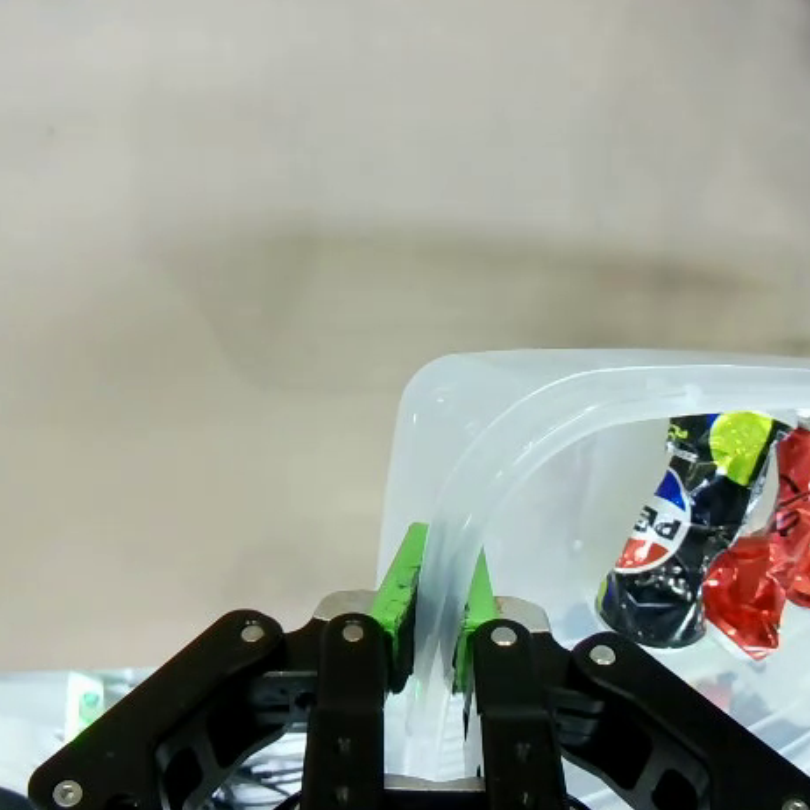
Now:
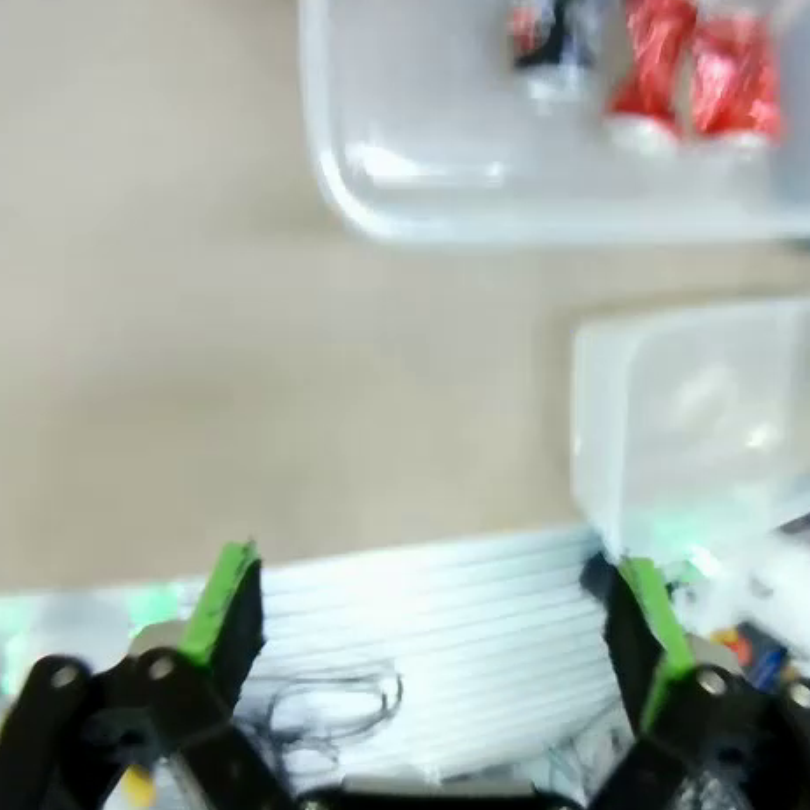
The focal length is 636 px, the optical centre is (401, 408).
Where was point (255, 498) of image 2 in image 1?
[194, 584]
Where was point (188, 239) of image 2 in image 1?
[99, 264]
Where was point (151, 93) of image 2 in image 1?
[53, 56]
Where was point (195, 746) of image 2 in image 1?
on the gripper
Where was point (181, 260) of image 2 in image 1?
[90, 293]
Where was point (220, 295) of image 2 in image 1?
[143, 341]
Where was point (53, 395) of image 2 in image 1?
out of view
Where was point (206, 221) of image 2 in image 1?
[123, 240]
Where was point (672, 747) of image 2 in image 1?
on the gripper
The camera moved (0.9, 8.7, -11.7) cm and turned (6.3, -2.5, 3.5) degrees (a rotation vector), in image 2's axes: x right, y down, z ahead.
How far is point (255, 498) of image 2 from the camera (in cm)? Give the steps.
Same point in image 1: (194, 584)
Lens distortion: too large to triangulate
Estimated depth ≈ 48.0 cm
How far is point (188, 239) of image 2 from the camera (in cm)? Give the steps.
Same point in image 1: (99, 264)
Lens distortion: too large to triangulate
Estimated depth ≈ 41.4 cm
